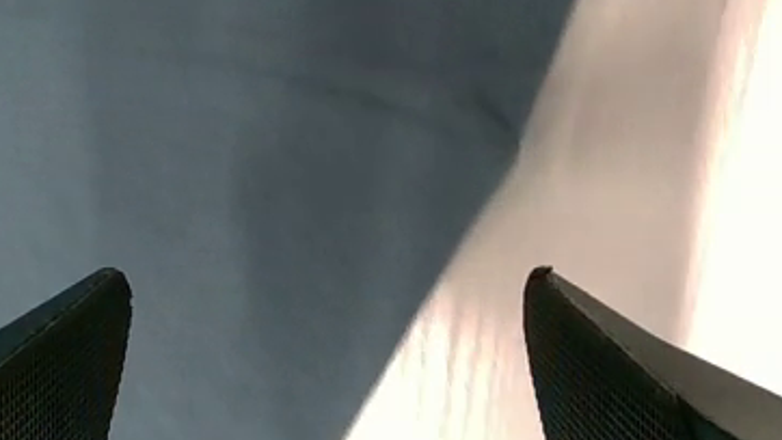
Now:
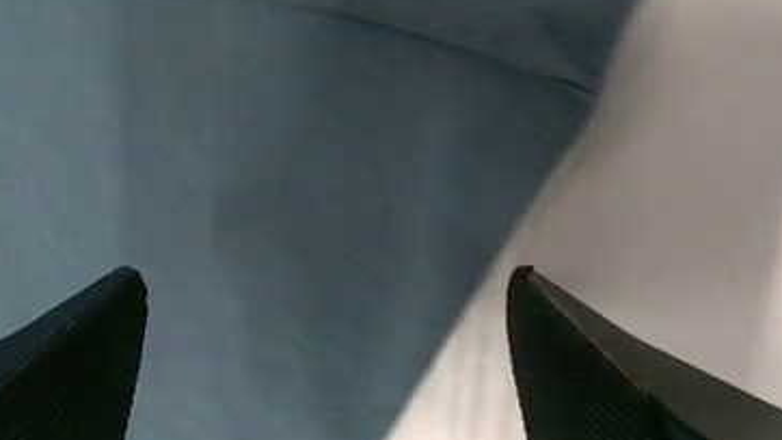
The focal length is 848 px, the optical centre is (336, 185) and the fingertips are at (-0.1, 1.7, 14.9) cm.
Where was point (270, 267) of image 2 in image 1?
[238, 296]
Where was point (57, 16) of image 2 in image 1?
[46, 71]
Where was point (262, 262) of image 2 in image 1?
[231, 291]
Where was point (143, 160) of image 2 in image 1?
[124, 204]
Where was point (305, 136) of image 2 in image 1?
[273, 181]
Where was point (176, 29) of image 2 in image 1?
[158, 86]
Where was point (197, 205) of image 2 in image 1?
[174, 244]
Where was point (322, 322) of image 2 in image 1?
[284, 345]
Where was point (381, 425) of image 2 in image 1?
[335, 438]
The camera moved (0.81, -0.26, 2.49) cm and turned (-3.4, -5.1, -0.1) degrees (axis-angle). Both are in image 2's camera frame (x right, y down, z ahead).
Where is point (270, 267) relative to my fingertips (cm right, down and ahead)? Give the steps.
Same point in image 1: (238, 296)
Lens distortion: small
With the camera's turn undone = (238, 296) rotated by (3.4, 5.1, 0.1) degrees = (314, 244)
Disparity in x = 314 - 270 = 44 px
Pixels from centre = 314 - 336 = -22 px
Depth = (focal length × move right - pixels from centre × move ahead) / disparity = (848 × 0.81 - (-22) × 2.49) / 44 = (686.88 - (-54.78)) / 44 = 741.66 / 44 = 16.9 cm
Right of the camera = (x - centre x) × depth / focal length = (270 - 336) × 16.9 / 848 = -1.3 cm
Down from the camera = (y - centre y) × depth / focal length = (267 - 185) × 16.9 / 848 = 1.6 cm
Offset = (right, down, depth) - fingertips = (-1.3, 1.6, 16.9) - (-0.1, 1.7, 14.9) = (-1.2, -0.1, 2.0) cm
If I closed now, would that point be between the fingertips? maybe
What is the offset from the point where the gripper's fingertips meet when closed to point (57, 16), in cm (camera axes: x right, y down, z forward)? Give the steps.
Same point in image 1: (46, 71)
Lens distortion: small
With the camera's turn undone = (46, 71) rotated by (3.4, 5.1, 0.1) degrees = (126, 22)
Disparity in x = 126 - 57 = 69 px
Pixels from centre = 126 - 336 = -210 px
Depth = (focal length × move right - pixels from centre × move ahead) / disparity = (848 × 0.81 - (-210) × 2.49) / 69 = (686.88 - (-522.9)) / 69 = 1209.78 / 69 = 17.5 cm
Right of the camera = (x - centre x) × depth / focal length = (57 - 336) × 17.5 / 848 = -5.8 cm
Down from the camera = (y - centre y) × depth / focal length = (16 - 185) × 17.5 / 848 = -3.5 cm
Offset = (right, down, depth) - fingertips = (-5.8, -3.5, 17.5) - (-0.1, 1.7, 14.9) = (-5.7, -5.2, 2.6) cm
If I closed now, would that point be between the fingertips? no
